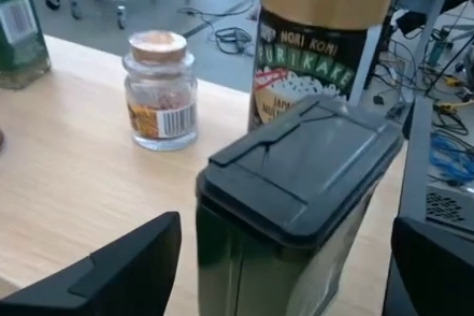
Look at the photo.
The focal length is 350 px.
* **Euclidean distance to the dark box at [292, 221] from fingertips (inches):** 1.7
